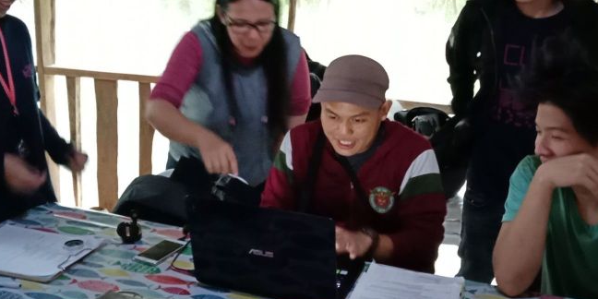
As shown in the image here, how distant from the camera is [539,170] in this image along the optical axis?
1.16m

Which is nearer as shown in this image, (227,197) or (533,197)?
(533,197)

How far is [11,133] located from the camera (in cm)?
152

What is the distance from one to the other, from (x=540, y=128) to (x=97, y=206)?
9.94 ft

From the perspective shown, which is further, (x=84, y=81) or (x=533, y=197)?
(x=84, y=81)

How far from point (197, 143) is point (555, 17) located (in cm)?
109

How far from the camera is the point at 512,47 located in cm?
170

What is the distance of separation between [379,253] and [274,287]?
0.30m

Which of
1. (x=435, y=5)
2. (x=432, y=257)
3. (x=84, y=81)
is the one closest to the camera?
(x=432, y=257)

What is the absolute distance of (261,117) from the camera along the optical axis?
1758 mm

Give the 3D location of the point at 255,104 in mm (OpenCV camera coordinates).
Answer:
(-129, -134, 1740)

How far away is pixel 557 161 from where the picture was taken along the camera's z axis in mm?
1144

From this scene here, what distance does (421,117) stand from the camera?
7.41 ft

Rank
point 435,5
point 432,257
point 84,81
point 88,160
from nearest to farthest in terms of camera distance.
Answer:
point 432,257 → point 88,160 → point 435,5 → point 84,81

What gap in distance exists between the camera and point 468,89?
74.9 inches

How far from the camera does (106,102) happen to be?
3187 millimetres

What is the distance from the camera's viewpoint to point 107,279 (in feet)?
4.02

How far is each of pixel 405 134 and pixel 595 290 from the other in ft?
1.76

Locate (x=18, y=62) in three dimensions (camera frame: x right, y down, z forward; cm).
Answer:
(-73, -23, 154)

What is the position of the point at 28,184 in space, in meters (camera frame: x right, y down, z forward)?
(-0.65, 0.08, 1.43)

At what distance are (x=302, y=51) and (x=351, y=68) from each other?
0.54m

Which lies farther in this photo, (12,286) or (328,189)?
(328,189)

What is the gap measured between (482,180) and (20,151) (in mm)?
1336
